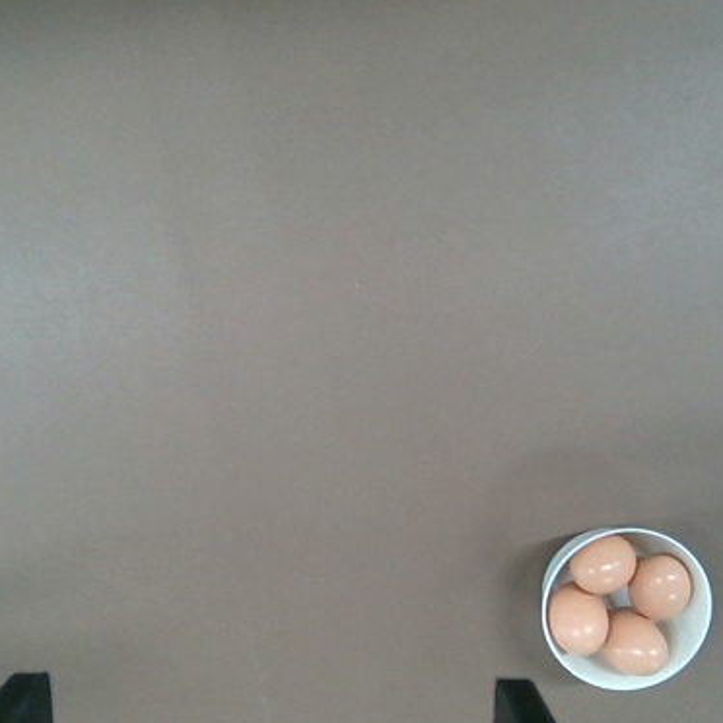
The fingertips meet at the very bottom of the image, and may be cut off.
hmm, the egg at (603, 564)... left of my hand or right?
Answer: Right.
Tell me the along-axis distance from the gripper's tips to the egg at (603, 564). Report lengths in inches.
Answer: 13.5 in.
